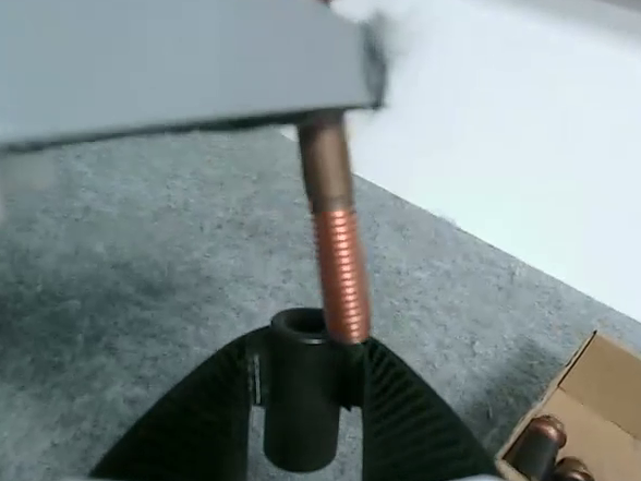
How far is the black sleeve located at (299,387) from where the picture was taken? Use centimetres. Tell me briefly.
In camera coordinates, the black sleeve located at (299,387) has a depth of 11.5 cm.
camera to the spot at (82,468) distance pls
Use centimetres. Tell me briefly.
The camera sees the spot at (82,468) at a depth of 20.8 cm.
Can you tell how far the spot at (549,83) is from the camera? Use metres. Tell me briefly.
Looking through the camera, the spot at (549,83) is about 0.407 m away.
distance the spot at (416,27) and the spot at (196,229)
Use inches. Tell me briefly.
Going straight from the spot at (416,27) to the spot at (196,229) covers 10.9 in.
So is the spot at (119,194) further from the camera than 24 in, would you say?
no
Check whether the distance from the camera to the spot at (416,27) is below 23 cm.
no
